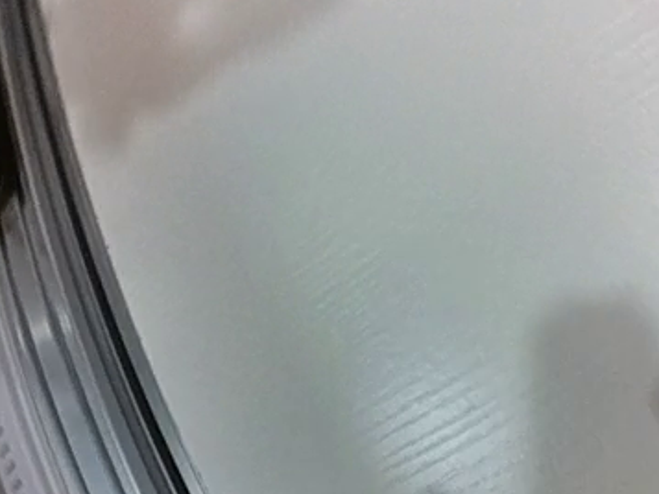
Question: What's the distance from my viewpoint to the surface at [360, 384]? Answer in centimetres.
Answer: 20.3

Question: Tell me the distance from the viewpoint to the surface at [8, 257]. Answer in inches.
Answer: 13.2

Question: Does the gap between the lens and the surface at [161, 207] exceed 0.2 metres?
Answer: yes

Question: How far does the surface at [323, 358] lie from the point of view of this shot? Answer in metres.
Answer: 0.211

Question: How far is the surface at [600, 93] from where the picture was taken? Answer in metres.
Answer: 0.167

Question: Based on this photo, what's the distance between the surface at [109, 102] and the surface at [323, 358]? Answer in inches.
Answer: 6.8

